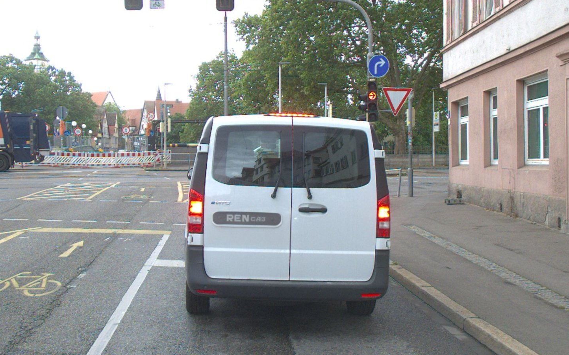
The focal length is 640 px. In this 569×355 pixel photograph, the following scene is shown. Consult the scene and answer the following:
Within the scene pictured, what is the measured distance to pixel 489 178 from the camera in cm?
1628

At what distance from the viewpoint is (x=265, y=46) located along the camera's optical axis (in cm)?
4358

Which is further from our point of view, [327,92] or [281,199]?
[327,92]

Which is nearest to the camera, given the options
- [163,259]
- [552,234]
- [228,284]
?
[228,284]

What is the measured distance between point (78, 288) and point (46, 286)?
44 cm

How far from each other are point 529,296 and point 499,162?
9.15 m

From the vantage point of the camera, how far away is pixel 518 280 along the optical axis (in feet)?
26.5

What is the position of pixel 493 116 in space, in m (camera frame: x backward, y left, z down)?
(-16.41, -5.32, -1.47)

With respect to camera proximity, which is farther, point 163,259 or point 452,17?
point 452,17

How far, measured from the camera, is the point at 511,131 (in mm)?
14703

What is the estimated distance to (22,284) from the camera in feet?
23.8

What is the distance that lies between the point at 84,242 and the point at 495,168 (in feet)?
33.3

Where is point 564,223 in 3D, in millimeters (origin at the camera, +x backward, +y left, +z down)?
(-12112, -5214, 819)

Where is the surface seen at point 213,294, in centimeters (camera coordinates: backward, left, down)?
(-517, 58, 91)

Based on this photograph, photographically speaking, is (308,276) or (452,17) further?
(452,17)

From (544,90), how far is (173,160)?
36.7m

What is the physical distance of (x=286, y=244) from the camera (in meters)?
5.46

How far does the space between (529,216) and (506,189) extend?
144 centimetres

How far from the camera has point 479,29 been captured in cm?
1650

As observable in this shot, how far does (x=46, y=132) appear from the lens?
3949 cm

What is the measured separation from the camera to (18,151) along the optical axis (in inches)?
1517

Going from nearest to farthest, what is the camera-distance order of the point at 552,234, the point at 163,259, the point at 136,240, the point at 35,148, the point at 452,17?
the point at 163,259 → the point at 136,240 → the point at 552,234 → the point at 452,17 → the point at 35,148

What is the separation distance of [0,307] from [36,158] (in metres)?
35.2
